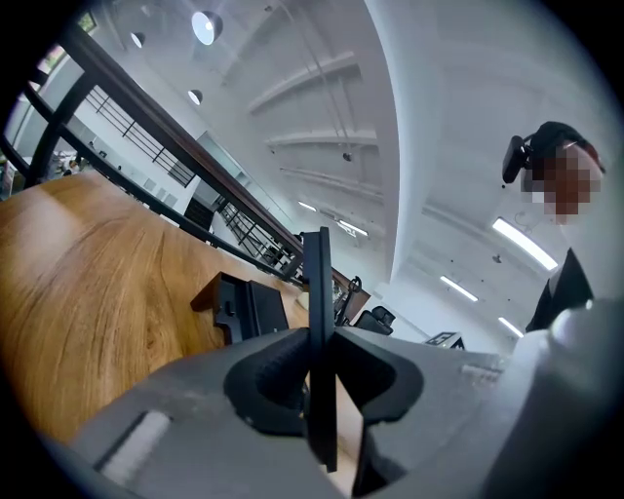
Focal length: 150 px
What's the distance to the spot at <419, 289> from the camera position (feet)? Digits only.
13.1
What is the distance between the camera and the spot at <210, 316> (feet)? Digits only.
0.7
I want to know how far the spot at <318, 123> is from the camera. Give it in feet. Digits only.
9.0
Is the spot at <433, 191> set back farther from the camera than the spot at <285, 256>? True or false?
False.
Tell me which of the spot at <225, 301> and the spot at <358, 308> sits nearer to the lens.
spot at <225, 301>
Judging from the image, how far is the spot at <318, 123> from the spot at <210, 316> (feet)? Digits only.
13.1
